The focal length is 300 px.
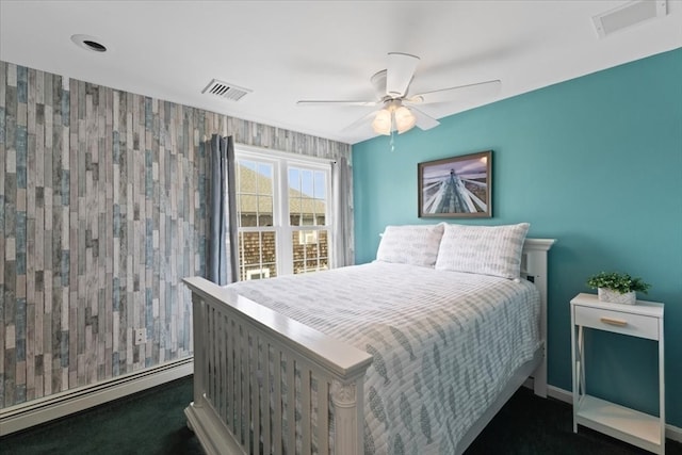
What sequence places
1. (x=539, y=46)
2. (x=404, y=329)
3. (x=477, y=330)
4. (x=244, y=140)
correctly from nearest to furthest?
(x=404, y=329), (x=477, y=330), (x=539, y=46), (x=244, y=140)

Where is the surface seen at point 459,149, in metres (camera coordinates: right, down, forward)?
(1.16, -0.76, 2.97)

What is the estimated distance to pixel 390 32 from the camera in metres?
1.72

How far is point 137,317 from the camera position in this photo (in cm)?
250

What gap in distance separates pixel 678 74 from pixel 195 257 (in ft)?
12.4

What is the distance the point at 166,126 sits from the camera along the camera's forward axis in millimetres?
2674

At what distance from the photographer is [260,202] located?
341 cm

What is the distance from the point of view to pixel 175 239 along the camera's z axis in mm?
2707

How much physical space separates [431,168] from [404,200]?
1.60ft

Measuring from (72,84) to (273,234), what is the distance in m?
2.08

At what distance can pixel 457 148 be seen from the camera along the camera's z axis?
2.99m

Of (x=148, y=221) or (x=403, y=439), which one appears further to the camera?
(x=148, y=221)

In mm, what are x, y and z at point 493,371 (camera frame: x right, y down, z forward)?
(818, 769, 1625)

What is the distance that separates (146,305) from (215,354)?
4.08 feet

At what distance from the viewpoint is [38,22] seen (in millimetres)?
1640

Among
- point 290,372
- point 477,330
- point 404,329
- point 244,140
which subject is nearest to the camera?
point 290,372

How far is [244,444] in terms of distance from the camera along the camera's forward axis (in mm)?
1409

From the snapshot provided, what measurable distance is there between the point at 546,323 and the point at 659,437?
80 cm

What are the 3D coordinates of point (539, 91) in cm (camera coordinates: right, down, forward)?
(160, -110, 245)

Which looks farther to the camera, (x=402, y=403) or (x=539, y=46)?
(x=539, y=46)

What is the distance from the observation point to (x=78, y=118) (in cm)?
227

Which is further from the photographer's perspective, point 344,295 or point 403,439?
point 344,295

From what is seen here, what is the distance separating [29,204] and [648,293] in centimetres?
417
